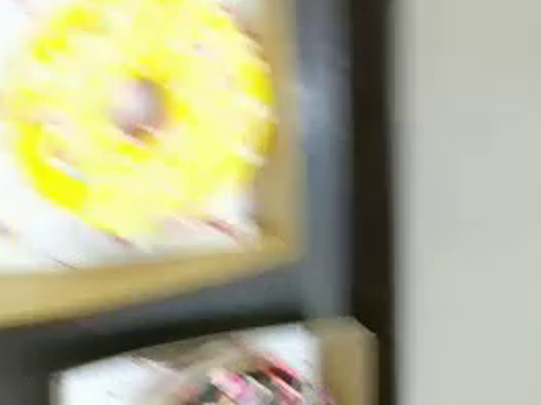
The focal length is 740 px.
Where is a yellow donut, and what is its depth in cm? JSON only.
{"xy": [138, 95], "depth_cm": 25.1}
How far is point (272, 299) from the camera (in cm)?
33.0
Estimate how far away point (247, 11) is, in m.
0.28
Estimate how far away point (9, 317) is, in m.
0.25
